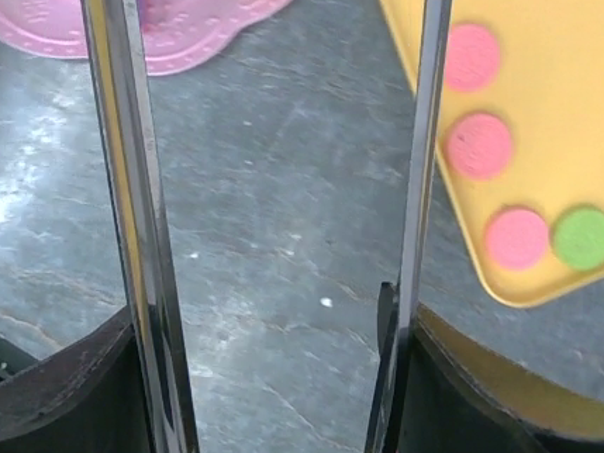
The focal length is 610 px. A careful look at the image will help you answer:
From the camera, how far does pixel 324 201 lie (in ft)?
1.374

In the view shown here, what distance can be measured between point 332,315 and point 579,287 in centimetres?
18.4

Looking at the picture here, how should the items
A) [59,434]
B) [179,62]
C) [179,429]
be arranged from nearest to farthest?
[59,434] < [179,429] < [179,62]

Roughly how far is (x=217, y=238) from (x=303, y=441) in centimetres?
16.6

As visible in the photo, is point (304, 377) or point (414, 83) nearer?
point (414, 83)

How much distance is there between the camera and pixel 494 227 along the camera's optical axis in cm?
42.6

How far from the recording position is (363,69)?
1.332 feet

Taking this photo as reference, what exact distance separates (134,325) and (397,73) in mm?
332

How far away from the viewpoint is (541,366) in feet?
1.508

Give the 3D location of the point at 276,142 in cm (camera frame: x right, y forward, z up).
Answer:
(-1.7, 40.8, 5.6)

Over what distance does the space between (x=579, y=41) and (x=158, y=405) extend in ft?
1.309

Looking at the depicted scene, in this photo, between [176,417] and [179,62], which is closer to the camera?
[176,417]

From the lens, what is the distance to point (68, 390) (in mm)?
85

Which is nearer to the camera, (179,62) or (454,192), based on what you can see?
(179,62)

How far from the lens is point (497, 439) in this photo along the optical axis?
7.0cm

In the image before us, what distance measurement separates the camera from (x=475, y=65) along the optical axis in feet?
1.330

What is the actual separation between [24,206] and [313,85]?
8.19 inches

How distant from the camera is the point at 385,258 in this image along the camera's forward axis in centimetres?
43.1

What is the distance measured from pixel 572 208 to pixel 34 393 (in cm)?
41.8

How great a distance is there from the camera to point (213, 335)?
427mm

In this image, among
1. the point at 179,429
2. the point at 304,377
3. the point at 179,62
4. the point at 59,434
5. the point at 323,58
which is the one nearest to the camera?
the point at 59,434

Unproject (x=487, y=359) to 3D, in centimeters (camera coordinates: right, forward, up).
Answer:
(3.0, 9.8, -2.1)

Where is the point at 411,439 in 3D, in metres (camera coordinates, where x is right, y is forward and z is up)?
(0.021, 0.114, -0.040)
